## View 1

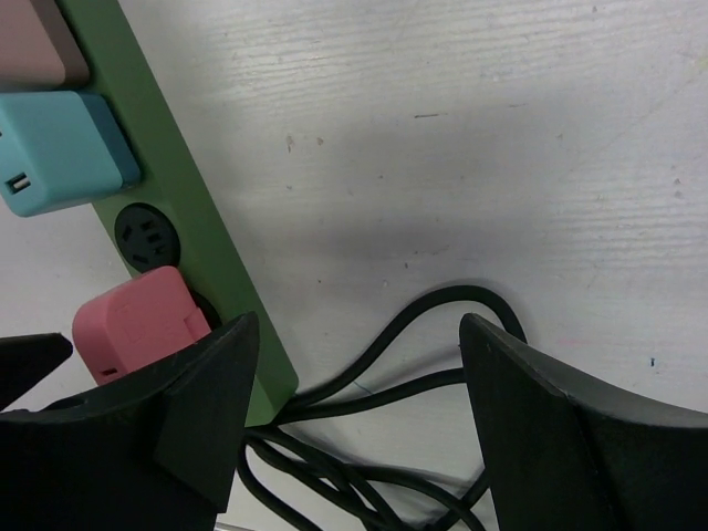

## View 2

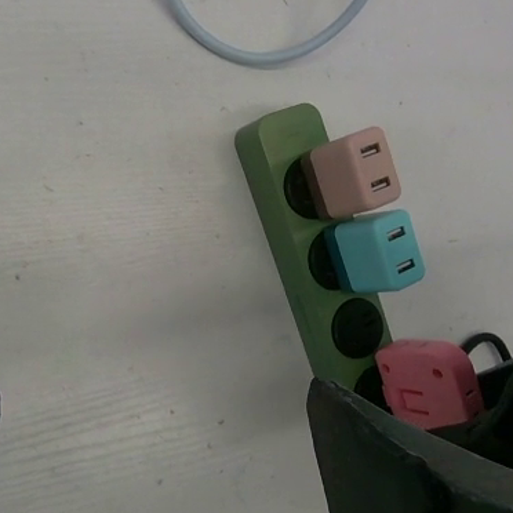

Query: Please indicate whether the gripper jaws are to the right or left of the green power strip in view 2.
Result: left
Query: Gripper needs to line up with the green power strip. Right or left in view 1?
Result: left
